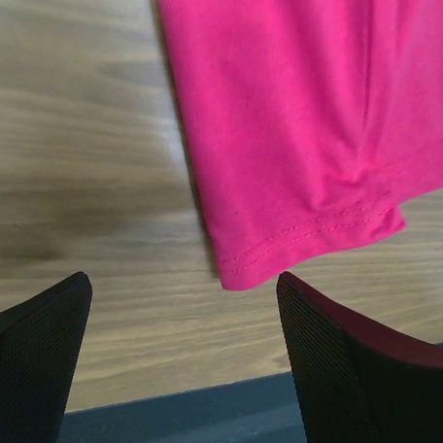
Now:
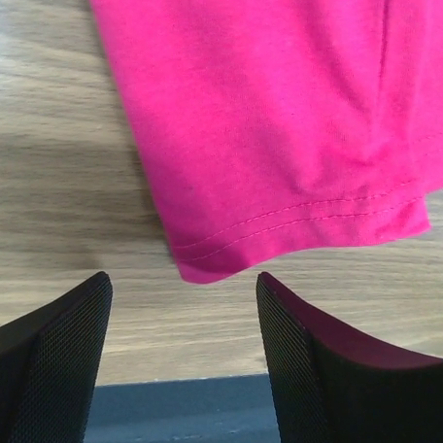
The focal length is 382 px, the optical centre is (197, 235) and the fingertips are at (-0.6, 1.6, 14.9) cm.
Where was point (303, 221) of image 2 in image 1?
[316, 233]
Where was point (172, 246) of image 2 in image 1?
[219, 261]
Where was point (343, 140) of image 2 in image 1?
[340, 169]
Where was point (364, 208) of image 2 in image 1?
[362, 217]
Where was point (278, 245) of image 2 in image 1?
[298, 254]
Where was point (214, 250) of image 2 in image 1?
[250, 262]
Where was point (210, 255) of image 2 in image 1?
[248, 266]
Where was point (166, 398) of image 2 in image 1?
[199, 406]
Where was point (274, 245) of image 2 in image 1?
[295, 254]
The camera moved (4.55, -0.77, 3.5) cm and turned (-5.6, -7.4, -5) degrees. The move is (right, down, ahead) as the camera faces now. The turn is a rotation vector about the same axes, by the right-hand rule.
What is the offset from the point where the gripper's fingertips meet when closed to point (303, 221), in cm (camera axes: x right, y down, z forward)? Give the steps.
Match in image 1: (316, 233)
Lens distortion: small
Without the rotation = (316, 233) rotated by (5.6, 7.4, 5) degrees = (375, 208)
Shift in x = 375 - 303 = 72 px
Pixels from centre = 375 - 197 = 178 px
Depth = (focal length · move right - pixels from centre · move ahead) / shift = (382 · 4.55 - 178 · 3.5) / 72 = (1738.1 - 623) / 72 = 1115.1 / 72 = 15.5 cm
Right of the camera = (x - centre x) · depth / focal length = (303 - 197) · 15.5 / 382 = 4.3 cm
Down from the camera = (y - centre y) · depth / focal length = (221 - 235) · 15.5 / 382 = -0.6 cm
Offset = (right, down, depth) - fingertips = (4.3, -0.6, 15.5) - (-0.6, 1.6, 14.9) = (4.9, -2.2, 0.6) cm
Between the fingers? no
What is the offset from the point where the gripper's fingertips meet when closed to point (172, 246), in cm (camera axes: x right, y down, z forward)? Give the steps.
Match in image 1: (219, 261)
Lens distortion: small
Without the rotation = (219, 261) rotated by (5.6, 7.4, 5) degrees = (268, 228)
Shift in x = 268 - 172 = 96 px
Pixels from centre = 268 - 197 = 71 px
Depth = (focal length · move right - pixels from centre · move ahead) / shift = (382 · 4.55 - 71 · 3.5) / 96 = (1738.1 - 248.5) / 96 = 1489.6 / 96 = 15.5 cm
Right of the camera = (x - centre x) · depth / focal length = (172 - 197) · 15.5 / 382 = -1.0 cm
Down from the camera = (y - centre y) · depth / focal length = (246 - 235) · 15.5 / 382 = 0.4 cm
Offset = (right, down, depth) - fingertips = (-1.0, 0.4, 15.5) - (-0.6, 1.6, 14.9) = (-0.4, -1.2, 0.6) cm
Between the fingers? maybe
